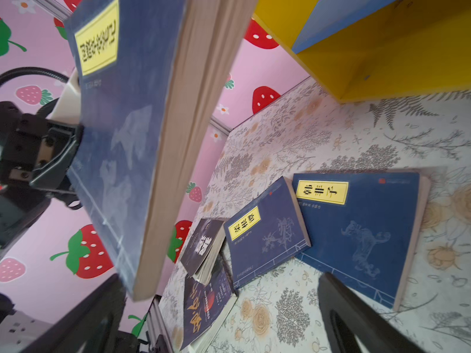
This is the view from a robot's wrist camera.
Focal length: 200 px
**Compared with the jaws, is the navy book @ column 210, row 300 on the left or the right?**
left

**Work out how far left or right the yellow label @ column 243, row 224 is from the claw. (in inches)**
right: 1.9

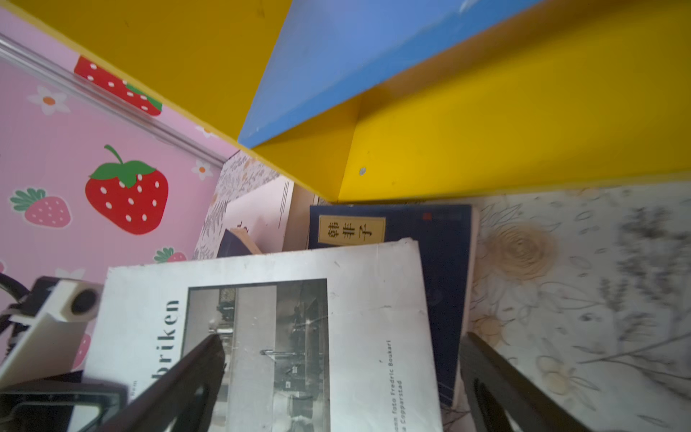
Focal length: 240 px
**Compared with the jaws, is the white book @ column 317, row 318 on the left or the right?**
left

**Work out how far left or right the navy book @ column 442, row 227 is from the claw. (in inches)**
right: 3.3

